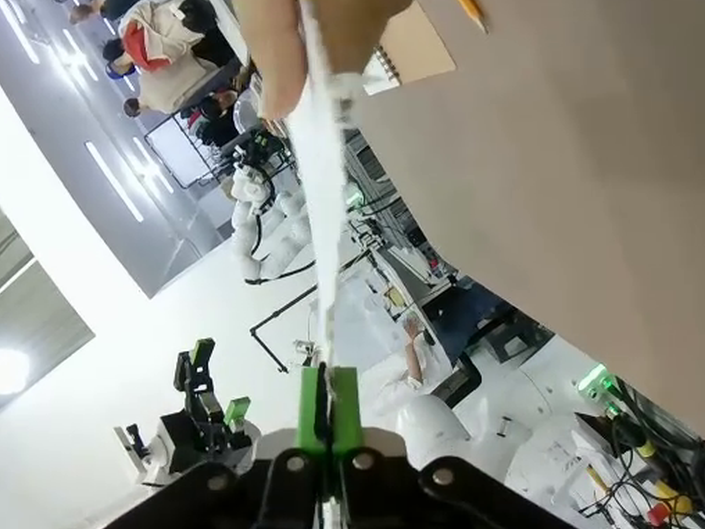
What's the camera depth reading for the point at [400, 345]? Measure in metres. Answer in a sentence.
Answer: Relative to the camera, the point at [400, 345] sits at a depth of 2.65 metres.
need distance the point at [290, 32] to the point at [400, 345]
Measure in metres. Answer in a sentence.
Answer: The actual distance between the point at [290, 32] and the point at [400, 345] is close to 2.57 metres.
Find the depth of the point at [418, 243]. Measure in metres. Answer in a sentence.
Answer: The point at [418, 243] is at a depth of 2.82 metres.
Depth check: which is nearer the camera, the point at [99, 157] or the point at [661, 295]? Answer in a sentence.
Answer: In this photo, of the point at [99, 157] and the point at [661, 295], the one closer to the camera is the point at [661, 295].
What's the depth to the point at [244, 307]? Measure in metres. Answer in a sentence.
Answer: Seen from the camera, the point at [244, 307] lies at a depth of 4.35 metres.
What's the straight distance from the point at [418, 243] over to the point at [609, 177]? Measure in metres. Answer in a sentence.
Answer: The direct distance between the point at [418, 243] and the point at [609, 177] works out to 2.54 metres.
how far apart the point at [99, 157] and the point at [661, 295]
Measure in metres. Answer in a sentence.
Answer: Between the point at [99, 157] and the point at [661, 295], the distance is 5.28 metres.
